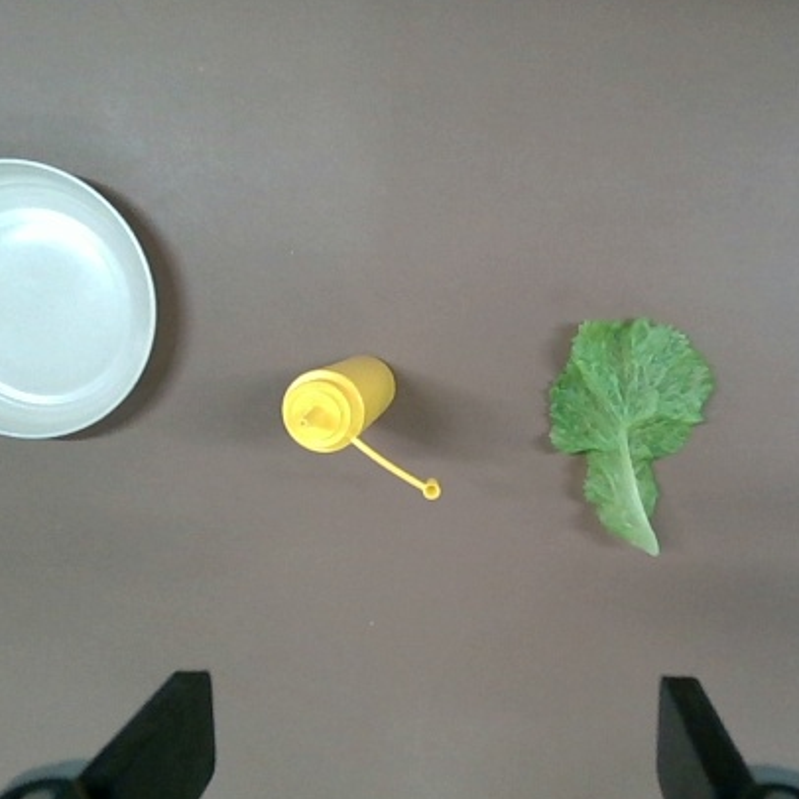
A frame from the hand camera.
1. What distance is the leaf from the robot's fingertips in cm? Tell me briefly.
41 centimetres.
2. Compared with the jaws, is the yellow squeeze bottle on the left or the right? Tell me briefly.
Left!
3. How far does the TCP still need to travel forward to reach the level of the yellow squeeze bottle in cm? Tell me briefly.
About 27 centimetres.
